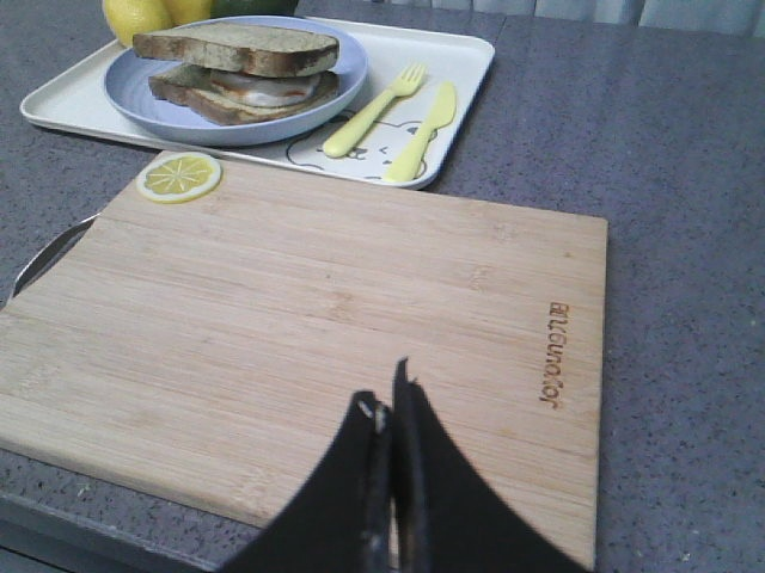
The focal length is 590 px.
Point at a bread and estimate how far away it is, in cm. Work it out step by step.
Pixel: (258, 50)
Endpoints: (133, 38), (336, 58)
Span in pixels = √((336 − 133)² + (58 − 38)²) = 204 px
True span ≈ 16.3 cm
Distance from the camera = focal length × true span / span in pixels = 590 × 16.3 / 204 = 47.1 cm
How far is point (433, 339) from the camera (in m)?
0.316
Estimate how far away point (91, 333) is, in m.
0.325
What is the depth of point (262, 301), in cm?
33.9
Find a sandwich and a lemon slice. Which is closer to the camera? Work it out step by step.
Sandwich: at (243, 74), depth ≈ 48.3 cm
Lemon slice: at (179, 178), depth ≈ 42.3 cm
Comparison: 42.3 < 48.3
Closer: lemon slice
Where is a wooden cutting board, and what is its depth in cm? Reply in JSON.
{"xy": [187, 358], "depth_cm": 31.2}
